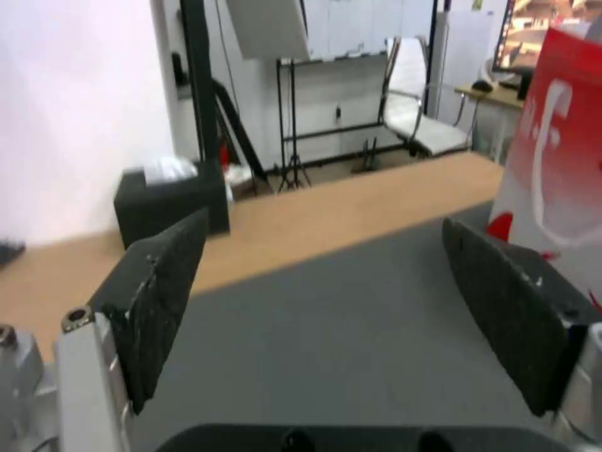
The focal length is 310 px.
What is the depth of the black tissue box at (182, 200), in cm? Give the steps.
Actual size ≈ 19.9 cm
Endpoints: (115, 211), (225, 194)
Apparent size = √((225 − 115)² + (211 − 194)²) = 111 px
Depth = focal length × actual size ÷ apparent size = 310 × 19.9 ÷ 111 = 55.6 cm
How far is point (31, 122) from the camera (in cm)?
57.4
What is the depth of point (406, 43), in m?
2.605
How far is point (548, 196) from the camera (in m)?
0.409
